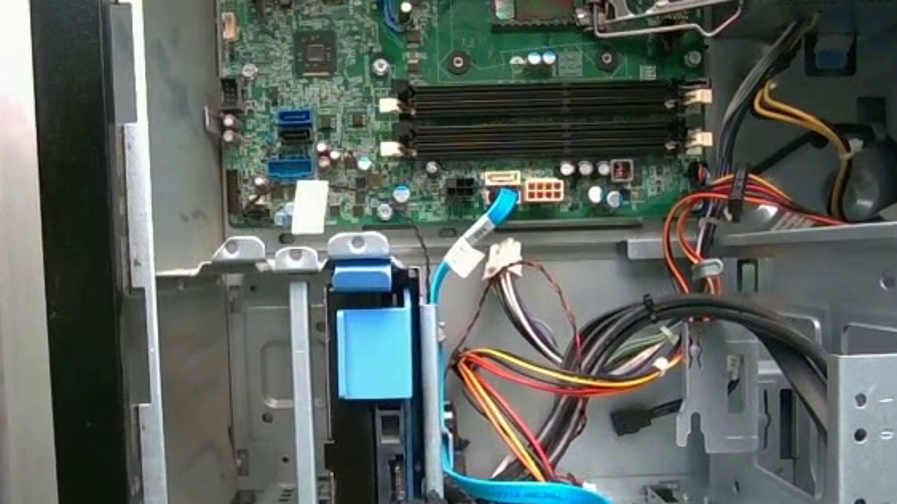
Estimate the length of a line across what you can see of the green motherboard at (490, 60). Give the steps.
Real span ≈ 24.6 cm
Endpoints: (220, 63), (702, 58)
Span in pixels = √((702 - 220)² + (63 - 58)²) = 482 px
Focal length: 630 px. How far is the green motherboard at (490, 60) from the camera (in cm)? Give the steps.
Distance = focal length · real span / span in pixels = 630 · 24.6 / 482 = 32.2 cm
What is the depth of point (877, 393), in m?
0.18
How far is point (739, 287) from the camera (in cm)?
32.9
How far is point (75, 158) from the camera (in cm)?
16.4
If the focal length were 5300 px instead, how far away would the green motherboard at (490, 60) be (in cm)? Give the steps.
Distance = focal length · real span / span in pixels = 5300 · 24.6 / 482 = 270.5 cm
